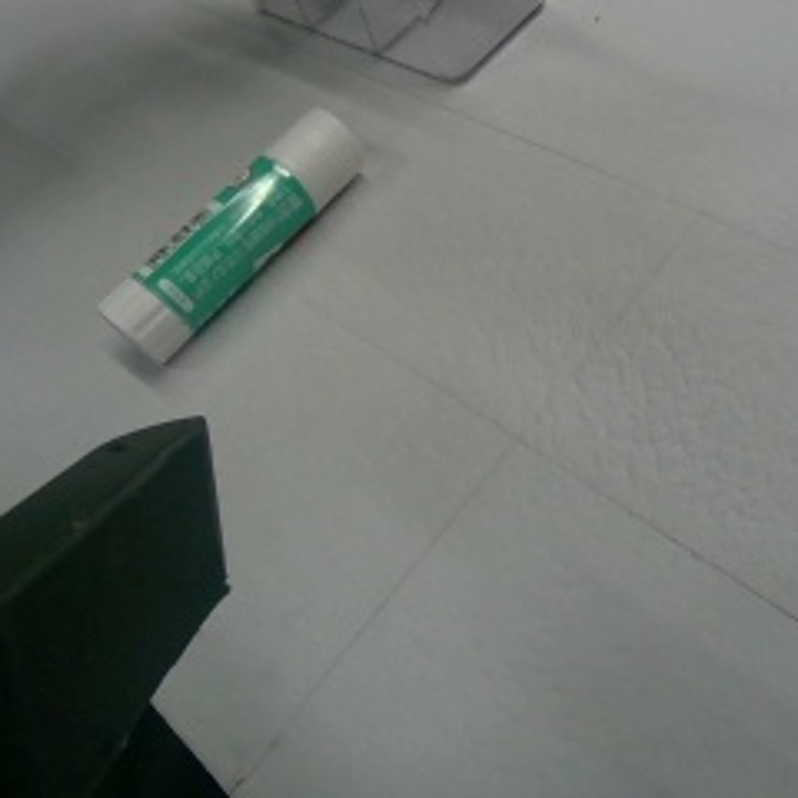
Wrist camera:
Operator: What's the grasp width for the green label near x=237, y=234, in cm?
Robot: 2.4 cm.
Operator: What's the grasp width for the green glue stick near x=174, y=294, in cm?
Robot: 2.5 cm.
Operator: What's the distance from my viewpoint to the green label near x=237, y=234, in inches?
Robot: 8.8 in.
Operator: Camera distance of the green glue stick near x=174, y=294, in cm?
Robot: 21.5 cm.
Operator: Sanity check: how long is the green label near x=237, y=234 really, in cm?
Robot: 5.5 cm.
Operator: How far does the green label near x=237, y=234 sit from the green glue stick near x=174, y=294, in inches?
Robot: 1.0 in.
